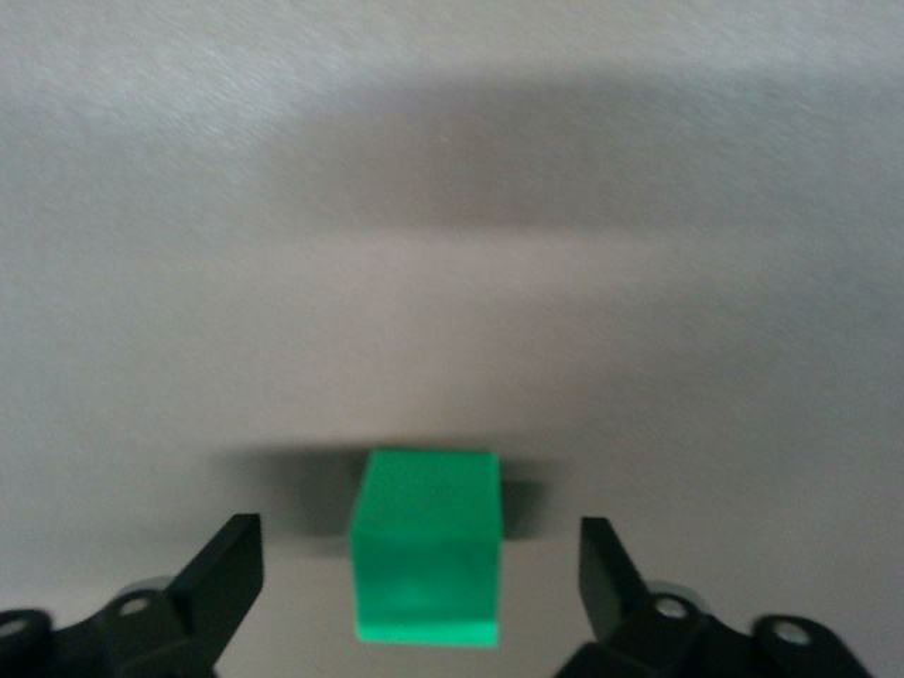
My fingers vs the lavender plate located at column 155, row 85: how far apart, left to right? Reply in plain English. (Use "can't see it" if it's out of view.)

can't see it

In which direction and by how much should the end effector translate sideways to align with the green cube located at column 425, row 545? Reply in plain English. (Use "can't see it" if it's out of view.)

Seen from the wrist camera, the green cube located at column 425, row 545 is offset from the fingertips by 4 millimetres right.

